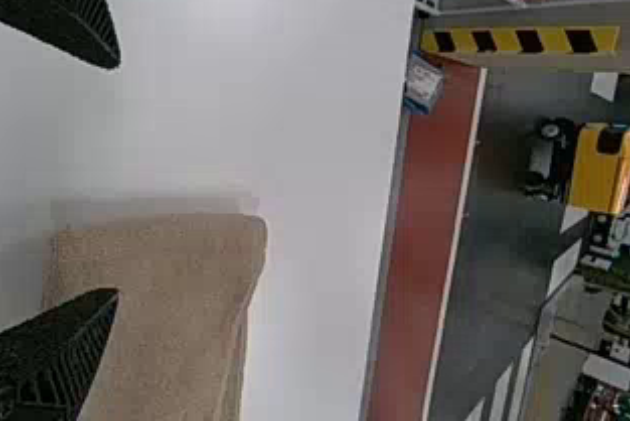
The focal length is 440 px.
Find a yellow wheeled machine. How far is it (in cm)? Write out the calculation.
Position in the image: (584, 154)
Edge pixels: (573, 203), (589, 124)
Span in pixels = √((589 − 573)² + (203 − 124)²) = 81 px
Actual span ≈ 70.0 cm
Depth = focal length × actual span ÷ span in pixels = 440 × 70.0 ÷ 81 = 380.2 cm
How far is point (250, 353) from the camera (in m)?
0.430
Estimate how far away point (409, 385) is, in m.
2.891
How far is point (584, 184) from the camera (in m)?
3.762
